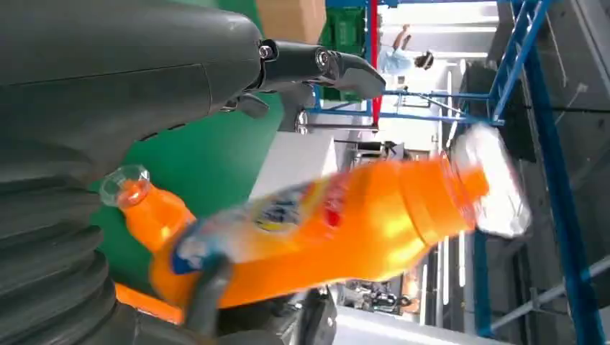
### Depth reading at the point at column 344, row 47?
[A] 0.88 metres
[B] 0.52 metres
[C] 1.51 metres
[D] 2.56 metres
[D] 2.56 metres

